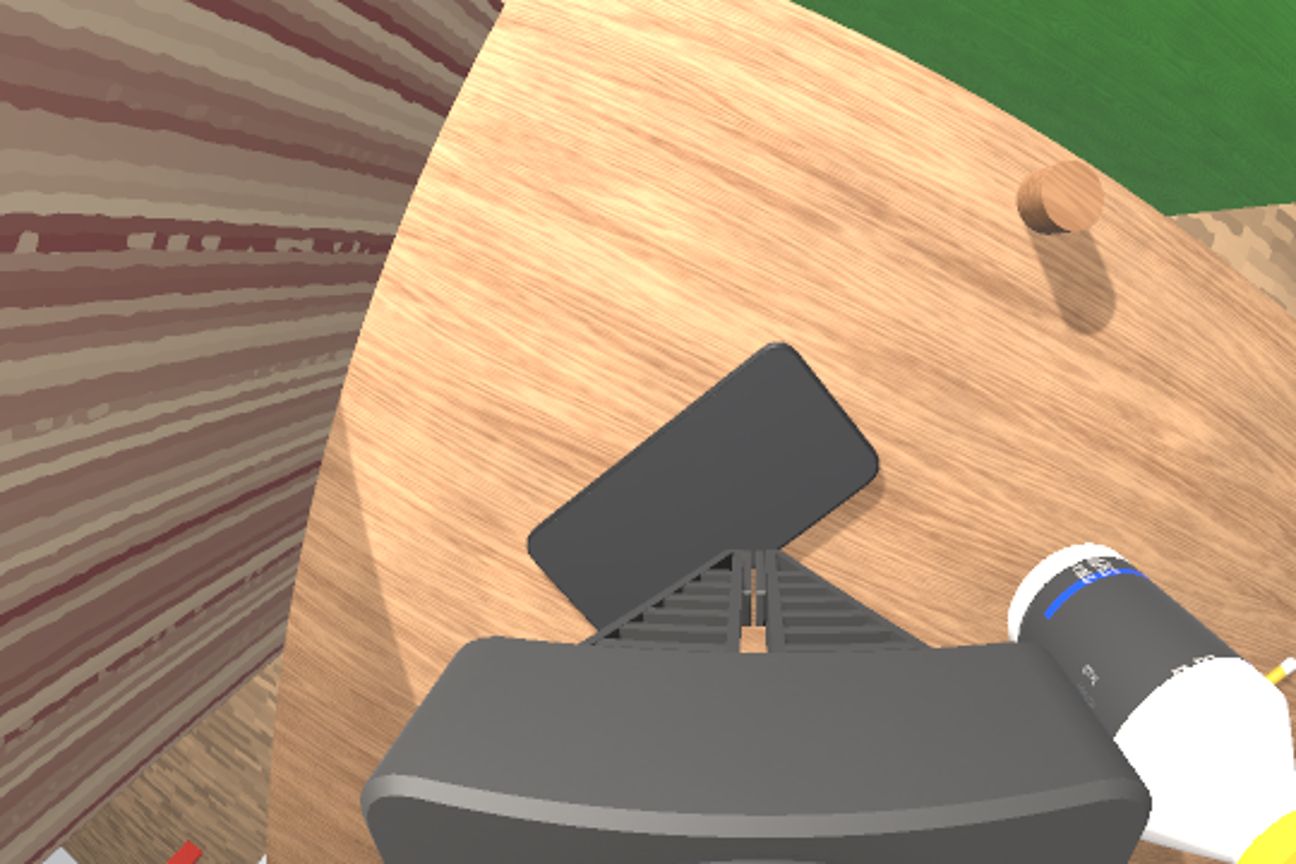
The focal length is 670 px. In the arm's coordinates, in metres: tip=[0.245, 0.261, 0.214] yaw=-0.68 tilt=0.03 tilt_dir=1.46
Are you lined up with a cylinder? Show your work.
Cylinder: pixel (1062, 198)
Spot straight below the gripper: (757, 434)
Offset right in the picture ≈ 0.116 m
Offset up in the picture ≈ 0.097 m
Picture right, in the arm's axes = (cos(yaw), sin(yaw)) = (cos(-0.68), sin(-0.68)) = (0.778, -0.629)
Picture up, in the arm's axes = (-sin(yaw), cos(yaw)) = (0.629, 0.778)
Move = offset right · picture right + offset up · picture up = 0.116 · (0.778, -0.629) + 0.097 · (0.629, 0.778) = (0.151, 0.003) m
New position = tip + move = (0.245, 0.261) + (0.151, 0.003) = (0.396, 0.264) m
Length of the move = √(0.151² + 0.003²) = 0.151 m
Lined up (within 0.02 m)? 0.151 ≥ 0.02, so no
